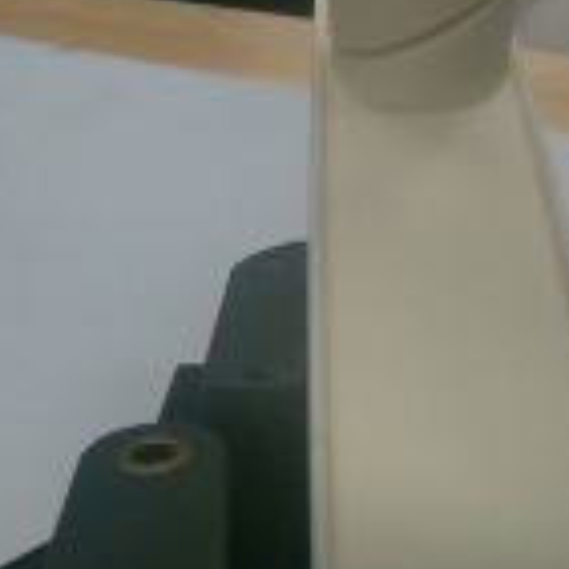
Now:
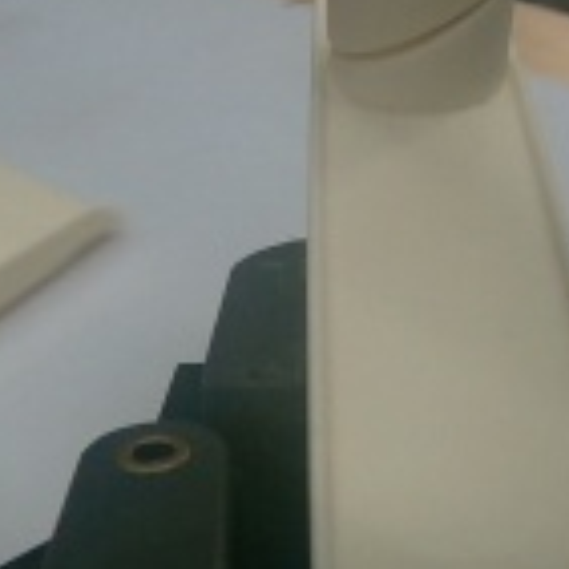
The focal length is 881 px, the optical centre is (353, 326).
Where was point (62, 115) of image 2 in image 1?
out of view
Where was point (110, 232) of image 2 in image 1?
out of view
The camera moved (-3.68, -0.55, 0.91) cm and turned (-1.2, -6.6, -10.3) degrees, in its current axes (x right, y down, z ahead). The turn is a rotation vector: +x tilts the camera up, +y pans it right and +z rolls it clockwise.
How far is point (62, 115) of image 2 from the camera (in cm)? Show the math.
Match in image 1: out of view, so can't triangulate
Depth by eye ≈ 36.7 cm
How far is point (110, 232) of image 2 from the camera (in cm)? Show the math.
Match in image 1: out of view, so can't triangulate
Depth by eye ≈ 30.8 cm
